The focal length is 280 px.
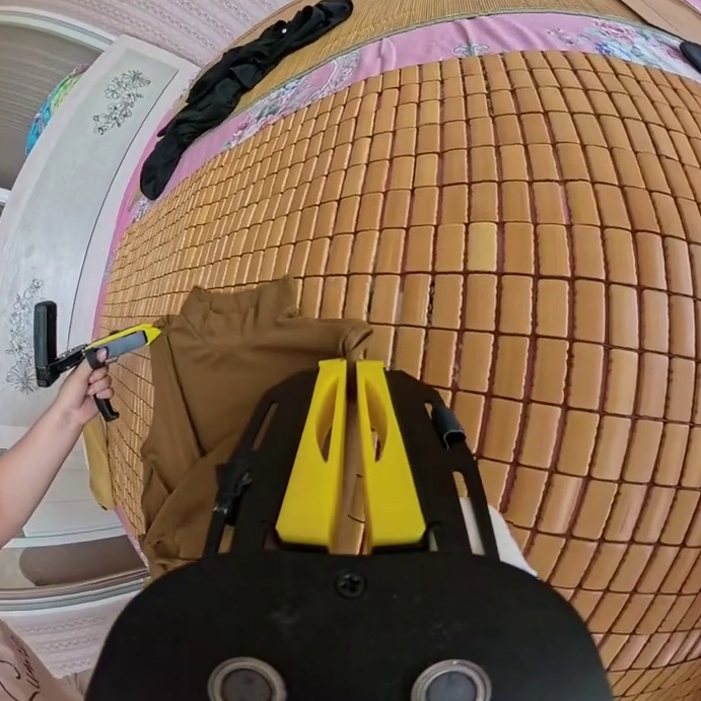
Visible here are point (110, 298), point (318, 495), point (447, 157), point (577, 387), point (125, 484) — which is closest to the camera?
point (318, 495)

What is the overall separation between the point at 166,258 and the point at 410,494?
72.2cm

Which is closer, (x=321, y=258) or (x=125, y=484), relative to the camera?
(x=321, y=258)

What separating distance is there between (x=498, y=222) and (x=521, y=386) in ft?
0.437

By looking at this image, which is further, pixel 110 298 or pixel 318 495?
pixel 110 298

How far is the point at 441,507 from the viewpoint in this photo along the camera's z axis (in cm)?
6.1

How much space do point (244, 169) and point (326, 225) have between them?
284 millimetres

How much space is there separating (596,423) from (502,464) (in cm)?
7.5

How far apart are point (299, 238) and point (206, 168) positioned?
449mm

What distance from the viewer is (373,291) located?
261mm

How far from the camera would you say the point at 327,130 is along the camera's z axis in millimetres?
332

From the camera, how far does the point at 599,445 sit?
14.5cm

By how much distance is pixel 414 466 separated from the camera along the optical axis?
0.072 m

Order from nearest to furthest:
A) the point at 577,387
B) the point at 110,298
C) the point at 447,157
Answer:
1. the point at 577,387
2. the point at 447,157
3. the point at 110,298

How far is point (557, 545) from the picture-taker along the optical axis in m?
0.146

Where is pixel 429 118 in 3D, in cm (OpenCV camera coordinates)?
(8.6, -25.8, 24.7)

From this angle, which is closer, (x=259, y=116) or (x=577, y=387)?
(x=577, y=387)

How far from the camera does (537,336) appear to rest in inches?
7.11

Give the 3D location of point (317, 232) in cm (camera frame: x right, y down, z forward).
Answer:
(-3.9, -13.6, 31.2)

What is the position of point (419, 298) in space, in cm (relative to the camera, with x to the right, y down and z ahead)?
(5.9, -4.4, 23.6)

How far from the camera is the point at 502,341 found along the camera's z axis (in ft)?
0.639

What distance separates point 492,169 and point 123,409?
95.4 centimetres

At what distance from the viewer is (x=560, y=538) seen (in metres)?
0.146
